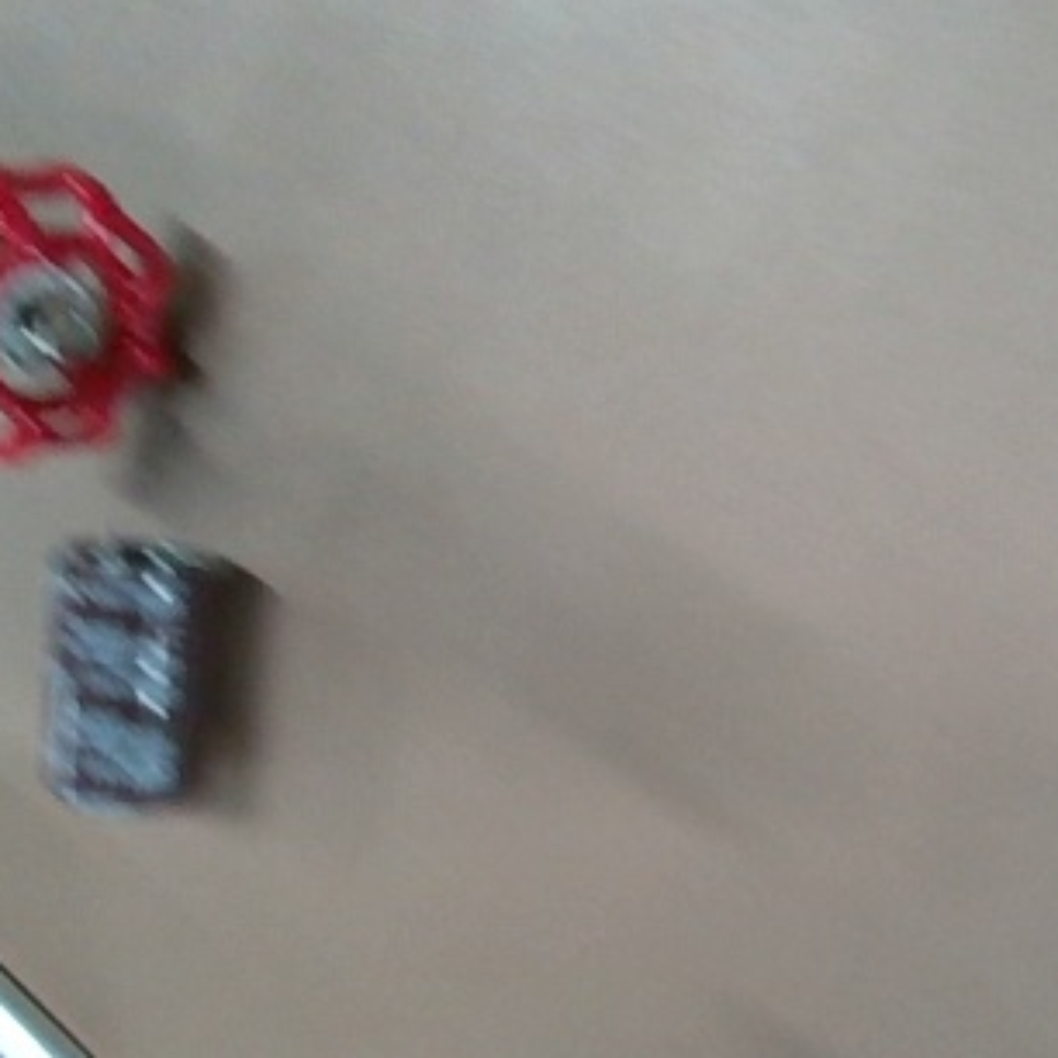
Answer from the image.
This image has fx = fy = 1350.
Q1. Okay, and how long is the small dark component seen at column 136, row 606? Reply in plain English.
A1. Maybe 5.0 cm.

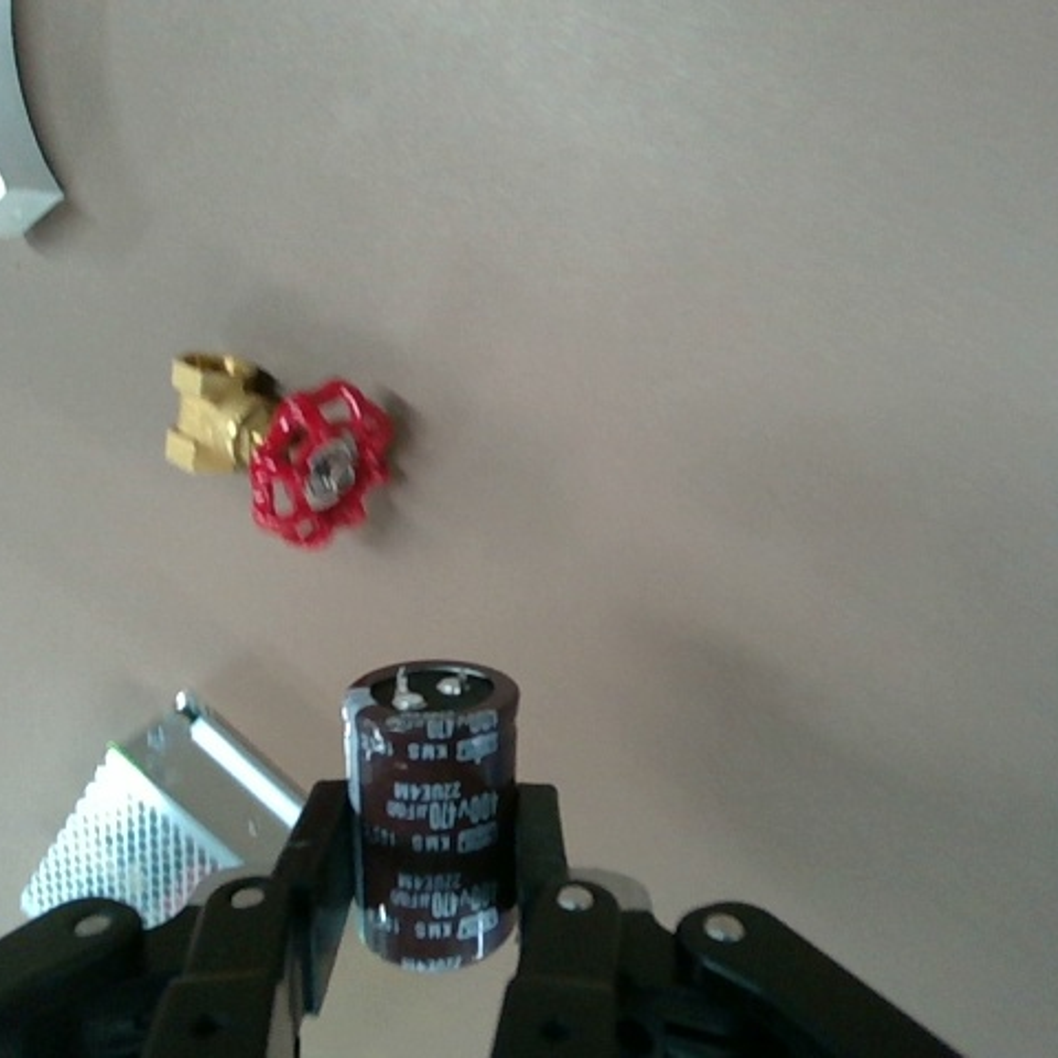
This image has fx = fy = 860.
Q2. Okay, and how long is the capacitor seen at column 430, row 726? Reply in plain English.
A2. Maybe 5.2 cm.

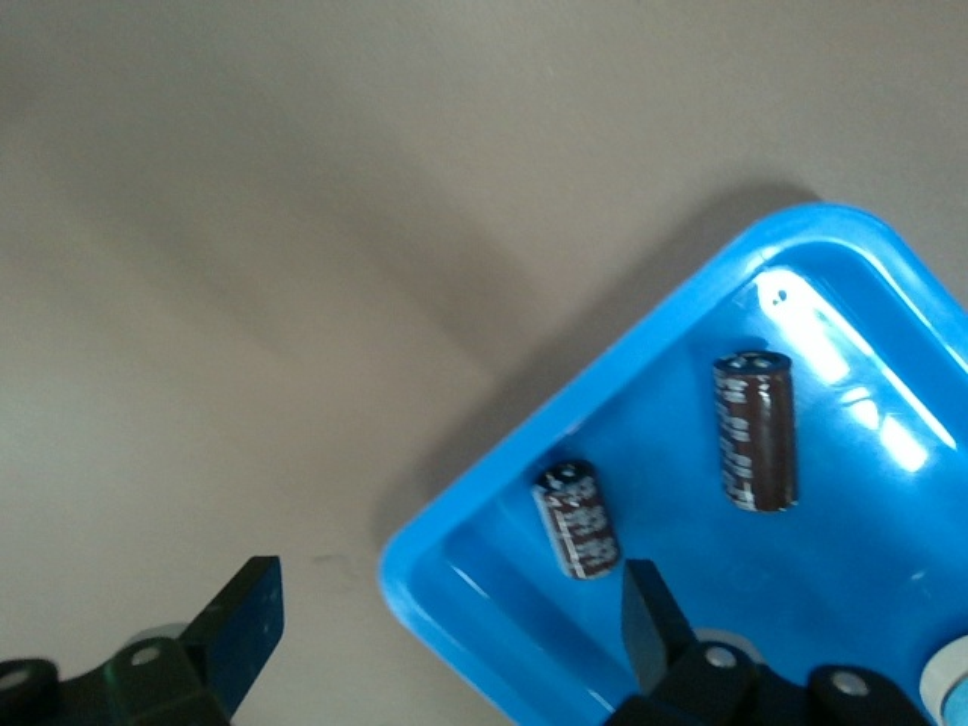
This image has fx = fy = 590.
Q3. Okay, and how long is the dark brown capacitor seen at column 753, row 384? Reply in plain English.
A3. Maybe 6.5 cm.

